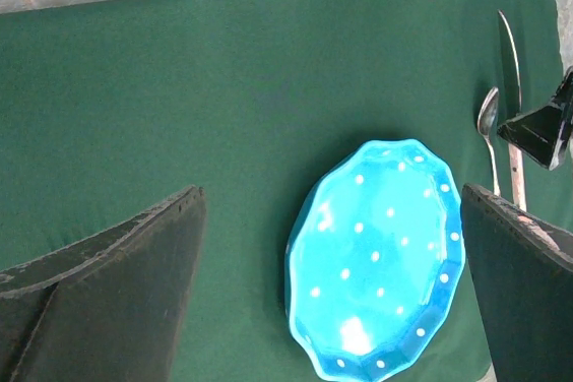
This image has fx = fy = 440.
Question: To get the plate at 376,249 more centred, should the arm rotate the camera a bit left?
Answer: no

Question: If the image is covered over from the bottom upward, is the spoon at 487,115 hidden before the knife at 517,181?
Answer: no

